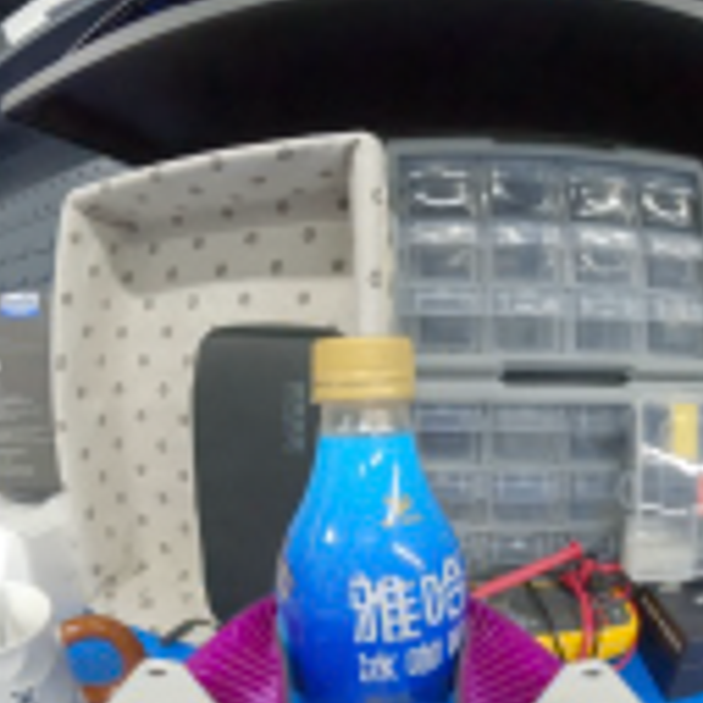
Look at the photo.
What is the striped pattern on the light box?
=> It's spotted, not striped.
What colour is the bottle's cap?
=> The bottle's cap is a golden yellow.
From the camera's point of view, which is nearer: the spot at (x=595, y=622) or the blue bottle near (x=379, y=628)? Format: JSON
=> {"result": "blue bottle near (x=379, y=628)"}
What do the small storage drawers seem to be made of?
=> Clear plastic
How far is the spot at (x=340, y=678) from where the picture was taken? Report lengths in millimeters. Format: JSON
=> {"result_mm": 95}
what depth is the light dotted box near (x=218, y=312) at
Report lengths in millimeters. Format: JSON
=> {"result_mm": 373}
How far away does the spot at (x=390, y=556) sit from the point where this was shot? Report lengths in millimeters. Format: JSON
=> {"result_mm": 99}
